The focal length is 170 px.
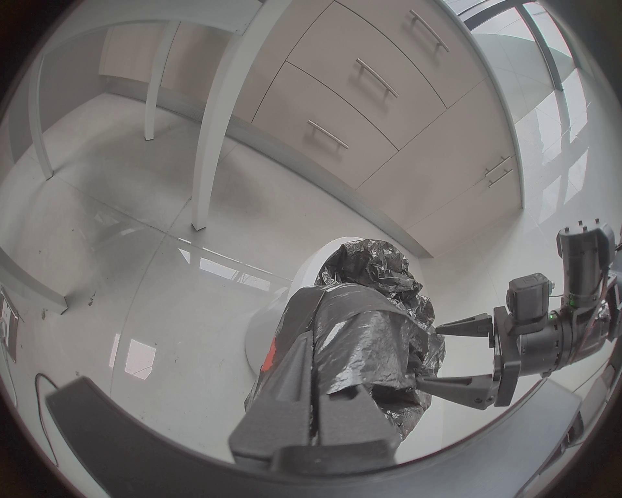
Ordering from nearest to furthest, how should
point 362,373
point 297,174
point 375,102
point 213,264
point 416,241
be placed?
1. point 362,373
2. point 213,264
3. point 375,102
4. point 297,174
5. point 416,241

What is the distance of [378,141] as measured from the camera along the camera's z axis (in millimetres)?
472

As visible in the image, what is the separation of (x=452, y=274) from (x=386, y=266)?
101.5 cm

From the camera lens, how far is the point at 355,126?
44.4 cm

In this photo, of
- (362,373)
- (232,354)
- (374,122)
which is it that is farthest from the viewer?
(374,122)

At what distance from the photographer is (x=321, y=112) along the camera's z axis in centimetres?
42.0

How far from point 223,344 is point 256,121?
616mm

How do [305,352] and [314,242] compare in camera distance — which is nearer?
[305,352]

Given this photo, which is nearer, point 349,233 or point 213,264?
point 213,264

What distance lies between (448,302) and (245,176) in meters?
1.21

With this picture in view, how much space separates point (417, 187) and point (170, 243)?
2.703 feet

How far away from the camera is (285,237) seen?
475mm

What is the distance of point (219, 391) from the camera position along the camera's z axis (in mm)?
216

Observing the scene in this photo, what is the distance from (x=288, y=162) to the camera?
62.8 cm

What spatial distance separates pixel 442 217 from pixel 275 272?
2.712 feet

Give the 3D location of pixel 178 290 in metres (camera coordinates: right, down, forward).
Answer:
(-0.246, 0.077, 0.260)

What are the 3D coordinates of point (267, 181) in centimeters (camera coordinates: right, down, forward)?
(-14.3, -23.4, 54.1)

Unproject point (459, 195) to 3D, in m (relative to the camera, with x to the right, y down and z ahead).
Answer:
(0.667, -0.243, 0.569)

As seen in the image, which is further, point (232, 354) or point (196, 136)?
point (196, 136)

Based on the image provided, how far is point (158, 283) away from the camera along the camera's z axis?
0.796 ft

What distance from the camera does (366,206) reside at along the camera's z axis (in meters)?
0.77

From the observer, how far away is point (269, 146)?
57.0cm

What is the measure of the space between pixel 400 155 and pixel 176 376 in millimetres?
825
